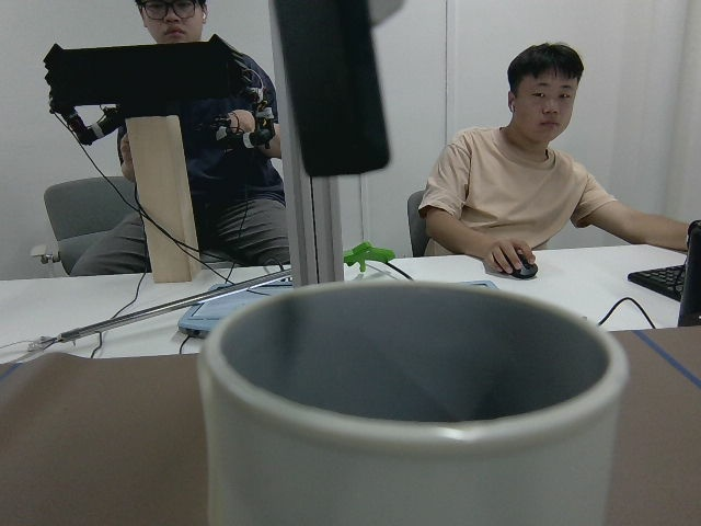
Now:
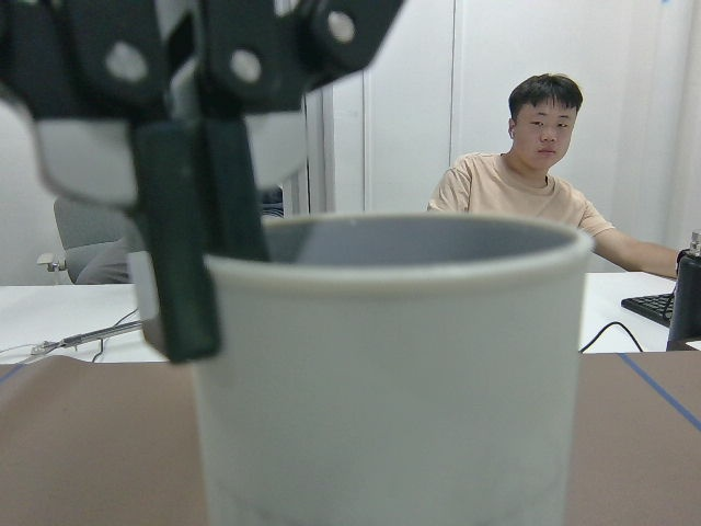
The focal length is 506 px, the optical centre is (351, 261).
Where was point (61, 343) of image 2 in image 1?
[59, 338]
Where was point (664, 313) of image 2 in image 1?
[673, 287]
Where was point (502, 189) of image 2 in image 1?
[502, 164]
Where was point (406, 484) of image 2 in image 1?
out of view
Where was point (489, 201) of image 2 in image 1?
[489, 176]
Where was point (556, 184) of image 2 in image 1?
[557, 157]
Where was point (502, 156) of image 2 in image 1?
[501, 129]
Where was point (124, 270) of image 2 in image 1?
[120, 260]
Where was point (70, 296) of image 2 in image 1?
[65, 288]
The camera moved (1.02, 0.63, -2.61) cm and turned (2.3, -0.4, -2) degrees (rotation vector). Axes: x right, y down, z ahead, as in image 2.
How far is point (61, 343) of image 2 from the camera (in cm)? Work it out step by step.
Same point in image 1: (59, 338)
Lens distortion: small
Without the rotation = (59, 338) rotated by (-2.3, 0.4, 2) degrees = (59, 348)
Shift in y = 348 - 343 = 5 px, too small to triangulate
Depth by eye ≈ 93.6 cm
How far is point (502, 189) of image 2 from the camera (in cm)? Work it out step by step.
Same point in image 1: (502, 164)
Lens distortion: small
Without the rotation = (502, 164) rotated by (-2.3, 0.4, 2) degrees = (508, 190)
Shift in x = 508 - 502 = 6 px, too small to triangulate
Depth by eye ≈ 154.4 cm
